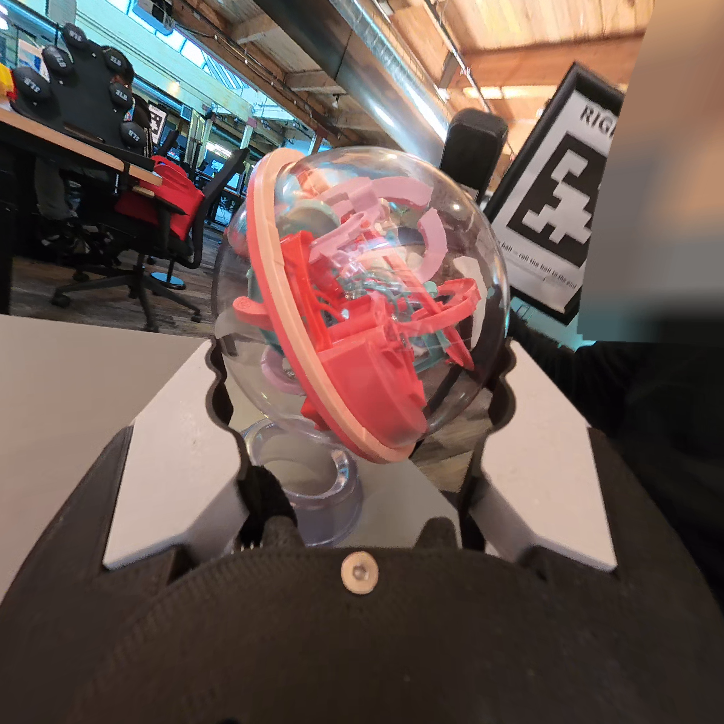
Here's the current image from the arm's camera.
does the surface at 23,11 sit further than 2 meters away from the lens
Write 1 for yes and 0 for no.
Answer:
1
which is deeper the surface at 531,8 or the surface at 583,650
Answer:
The surface at 531,8.
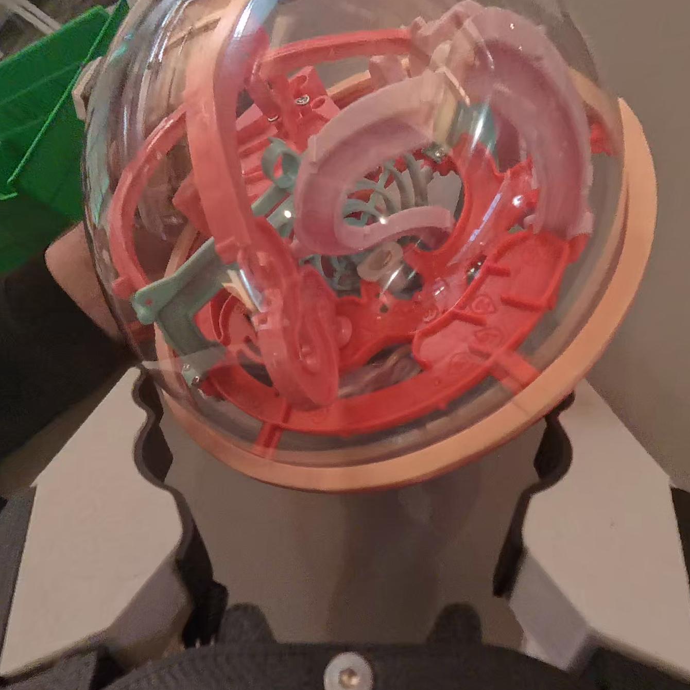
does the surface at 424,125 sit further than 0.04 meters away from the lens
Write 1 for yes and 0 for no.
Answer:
1
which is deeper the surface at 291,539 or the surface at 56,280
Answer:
The surface at 56,280.
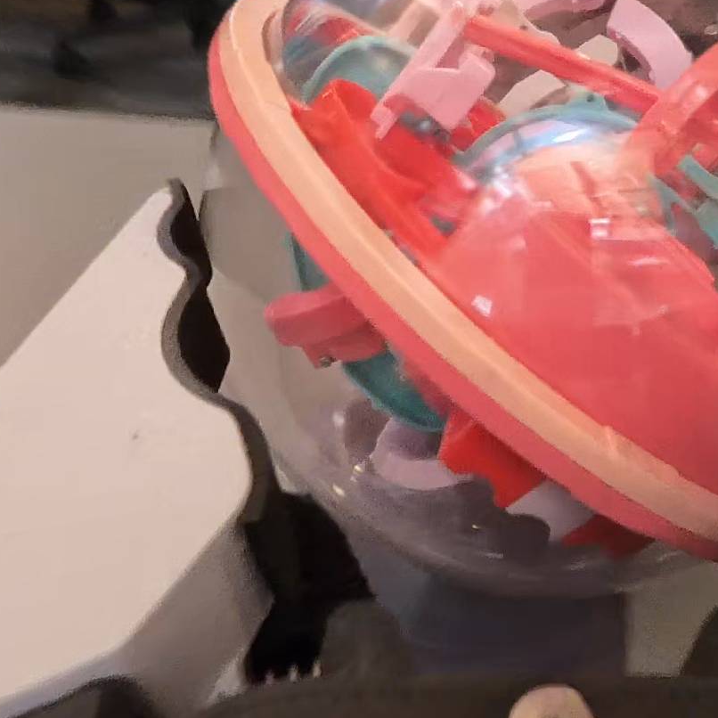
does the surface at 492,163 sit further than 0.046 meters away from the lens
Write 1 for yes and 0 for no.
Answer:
1
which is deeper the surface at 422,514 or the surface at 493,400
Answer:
The surface at 422,514.
